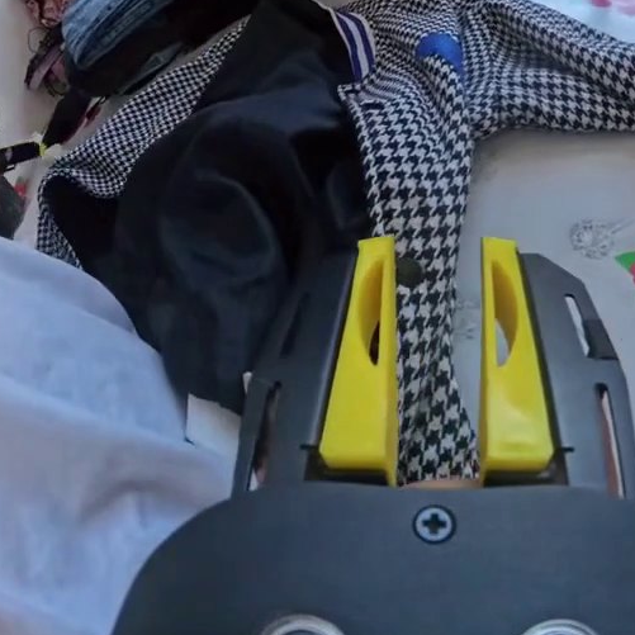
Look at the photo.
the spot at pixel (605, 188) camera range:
18.3 centimetres
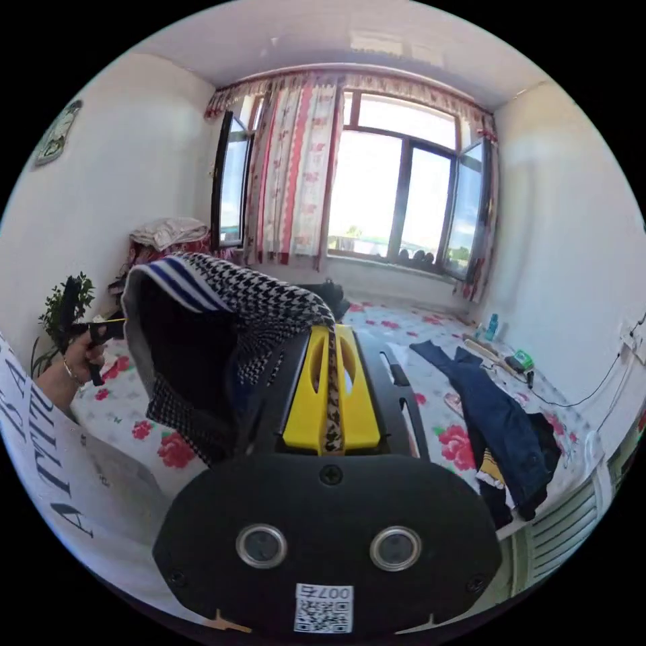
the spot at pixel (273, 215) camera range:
162.7 centimetres
